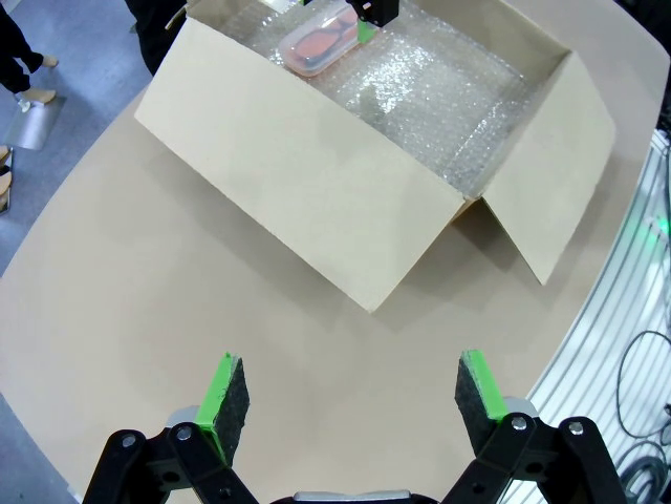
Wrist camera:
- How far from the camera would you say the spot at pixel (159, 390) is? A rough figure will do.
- 360 millimeters
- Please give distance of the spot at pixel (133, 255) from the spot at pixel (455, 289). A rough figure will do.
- 355 millimeters
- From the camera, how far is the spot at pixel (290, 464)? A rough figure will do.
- 349 millimeters
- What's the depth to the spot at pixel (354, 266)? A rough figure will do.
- 328 millimeters
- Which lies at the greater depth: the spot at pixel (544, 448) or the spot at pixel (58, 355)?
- the spot at pixel (58, 355)
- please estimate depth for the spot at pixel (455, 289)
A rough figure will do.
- 384 millimeters
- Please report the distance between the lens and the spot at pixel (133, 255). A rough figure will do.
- 388 millimeters
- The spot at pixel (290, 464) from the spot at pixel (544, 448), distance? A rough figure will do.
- 327 millimeters
